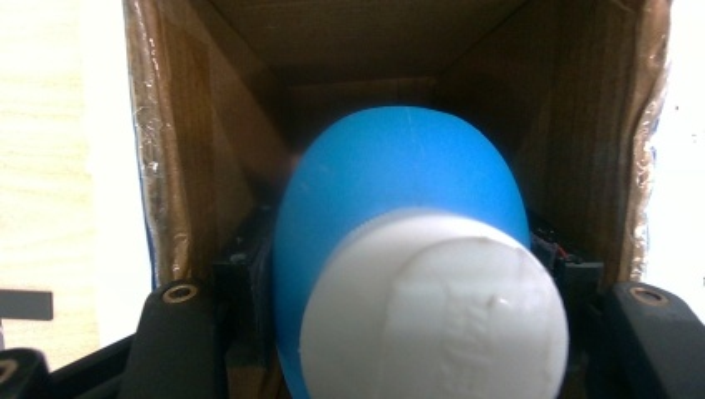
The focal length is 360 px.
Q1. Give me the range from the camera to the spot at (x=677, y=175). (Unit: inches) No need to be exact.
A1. 9 inches.

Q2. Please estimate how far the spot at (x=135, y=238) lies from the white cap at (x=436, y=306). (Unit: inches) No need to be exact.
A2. 10 inches.

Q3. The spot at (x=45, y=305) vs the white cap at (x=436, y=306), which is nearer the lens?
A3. The white cap at (x=436, y=306).

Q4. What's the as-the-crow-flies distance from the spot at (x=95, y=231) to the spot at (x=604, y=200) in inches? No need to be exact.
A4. 11 inches.

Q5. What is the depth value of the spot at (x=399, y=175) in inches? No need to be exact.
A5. 3 inches.

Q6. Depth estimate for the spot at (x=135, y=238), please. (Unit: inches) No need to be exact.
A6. 10 inches.

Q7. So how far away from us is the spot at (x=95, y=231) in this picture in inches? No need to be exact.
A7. 10 inches.

